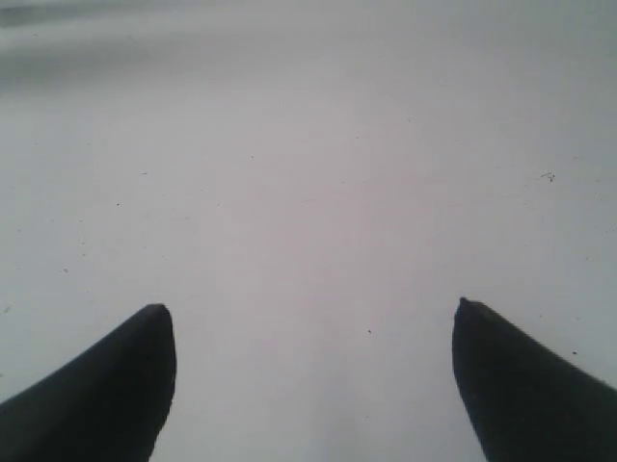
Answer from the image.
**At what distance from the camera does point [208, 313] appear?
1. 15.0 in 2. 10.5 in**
2

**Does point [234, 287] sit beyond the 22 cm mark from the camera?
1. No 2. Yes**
2

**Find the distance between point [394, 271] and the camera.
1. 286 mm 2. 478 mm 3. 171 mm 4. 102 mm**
1

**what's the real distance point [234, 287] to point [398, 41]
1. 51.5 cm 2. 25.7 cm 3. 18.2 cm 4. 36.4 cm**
4

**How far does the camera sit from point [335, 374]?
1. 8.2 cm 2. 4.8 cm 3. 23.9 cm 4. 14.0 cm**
3

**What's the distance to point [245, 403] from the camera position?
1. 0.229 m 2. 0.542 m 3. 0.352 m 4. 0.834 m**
1

